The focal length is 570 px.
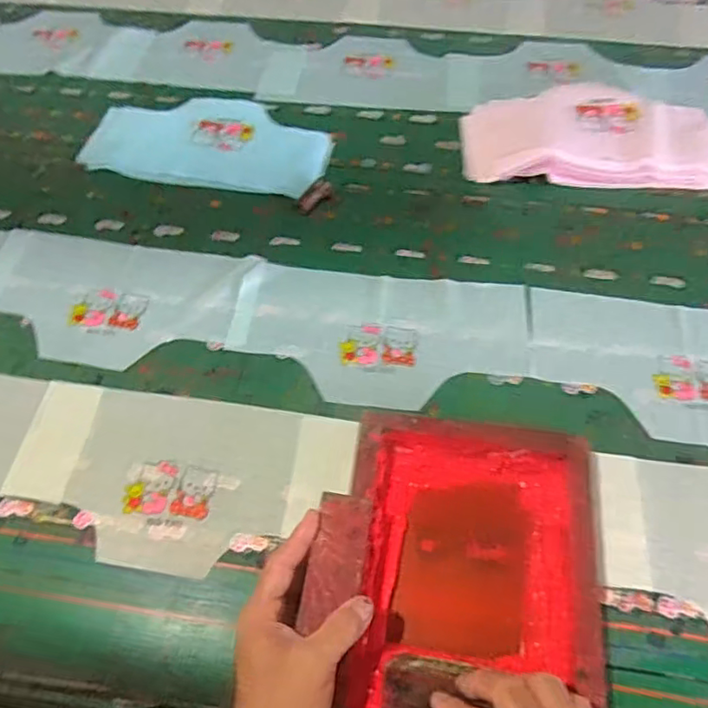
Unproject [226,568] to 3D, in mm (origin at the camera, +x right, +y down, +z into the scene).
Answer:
(-115, 192, 516)

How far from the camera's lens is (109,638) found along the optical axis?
0.493 meters

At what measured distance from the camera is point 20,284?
674 millimetres

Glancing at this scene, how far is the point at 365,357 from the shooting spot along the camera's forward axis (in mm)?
622

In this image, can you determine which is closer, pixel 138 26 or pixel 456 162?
pixel 456 162

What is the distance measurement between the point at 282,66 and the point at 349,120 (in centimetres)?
17.4

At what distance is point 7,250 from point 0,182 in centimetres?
14.5

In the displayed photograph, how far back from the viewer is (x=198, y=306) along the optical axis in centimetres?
66.3

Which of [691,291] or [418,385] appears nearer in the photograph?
[418,385]

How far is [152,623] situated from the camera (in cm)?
49.4

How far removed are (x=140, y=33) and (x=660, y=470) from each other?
102.7 cm

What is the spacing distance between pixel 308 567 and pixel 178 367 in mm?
273

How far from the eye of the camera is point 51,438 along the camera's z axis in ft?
1.919

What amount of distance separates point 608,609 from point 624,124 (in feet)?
1.964

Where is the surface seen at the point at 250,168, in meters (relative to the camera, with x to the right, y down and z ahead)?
(-0.140, -0.250, 0.766)

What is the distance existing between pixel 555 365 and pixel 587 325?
6.7 centimetres

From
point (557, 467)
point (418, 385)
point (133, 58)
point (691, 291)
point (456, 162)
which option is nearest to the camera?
point (557, 467)

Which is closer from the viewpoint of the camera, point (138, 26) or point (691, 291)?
point (691, 291)

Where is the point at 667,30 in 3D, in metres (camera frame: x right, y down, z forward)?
(0.530, -0.547, 0.960)

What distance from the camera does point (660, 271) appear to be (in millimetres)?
684

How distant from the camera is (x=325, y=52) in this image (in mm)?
920

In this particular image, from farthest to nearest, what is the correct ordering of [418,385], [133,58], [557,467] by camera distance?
[133,58] → [418,385] → [557,467]

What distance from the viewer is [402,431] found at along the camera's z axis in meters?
0.539
